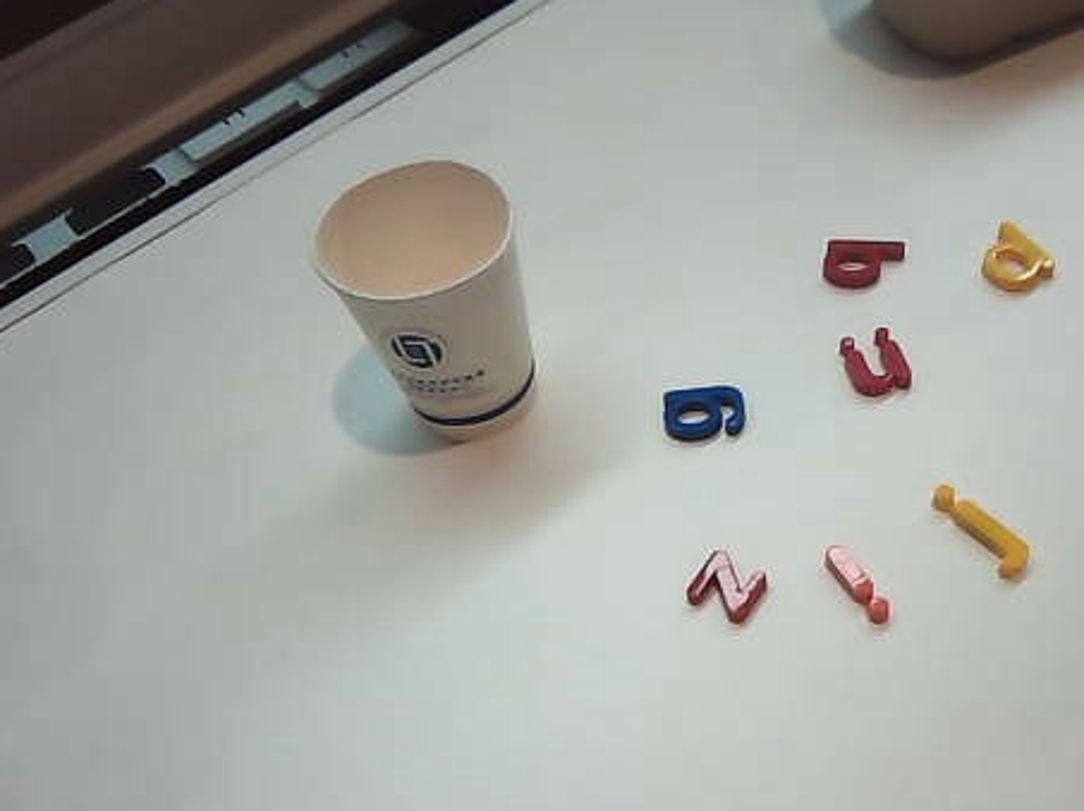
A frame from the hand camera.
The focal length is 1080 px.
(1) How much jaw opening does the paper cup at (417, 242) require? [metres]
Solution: 0.062
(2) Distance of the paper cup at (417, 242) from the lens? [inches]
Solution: 16.5
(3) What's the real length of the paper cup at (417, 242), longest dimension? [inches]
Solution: 3.9
